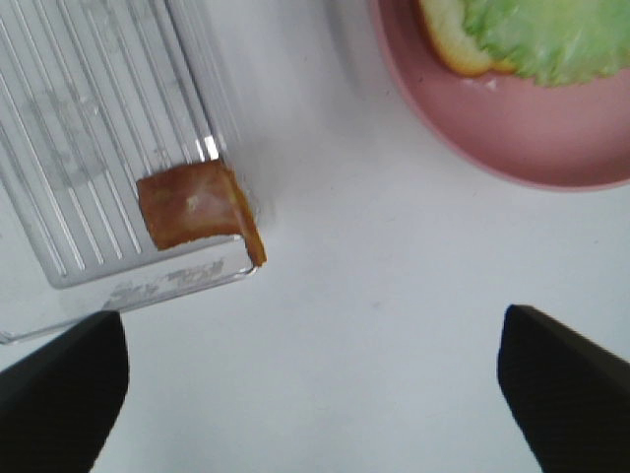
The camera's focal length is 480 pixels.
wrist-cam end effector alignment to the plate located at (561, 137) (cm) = right by 13.7, up by 1.7
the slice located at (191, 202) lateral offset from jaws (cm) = left by 6.4
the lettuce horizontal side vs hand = right
